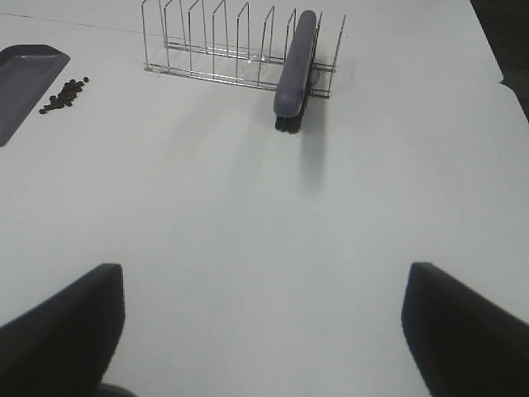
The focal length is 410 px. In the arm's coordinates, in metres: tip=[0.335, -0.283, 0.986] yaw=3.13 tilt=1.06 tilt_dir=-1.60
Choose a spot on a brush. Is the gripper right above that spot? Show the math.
Brush: pixel (296, 65)
Where the gripper would land: below the picture
Error right in the picture ≈ 0.053 m
Error up in the picture ≈ 0.372 m
Picture right, in the arm's axes = (cos(yaw), sin(yaw)) = (cos(3.13), sin(3.13)) = (-1.000, 0.012)
Picture up, in the arm's axes = (-sin(yaw), cos(yaw)) = (-0.012, -1.000)
Move = error right × picture right + error up × picture up = 0.053 × (-1.000, 0.012) + 0.372 × (-0.012, -1.000) = (-0.057, -0.371) m
Goal = tip + move = (0.335, -0.283) + (-0.057, -0.371) = (0.278, -0.654) m
Length of the move = √((-0.057)² + (-0.371)²) = 0.375 m
Lined up (within 0.02 m)? 0.375 ≥ 0.02, so no
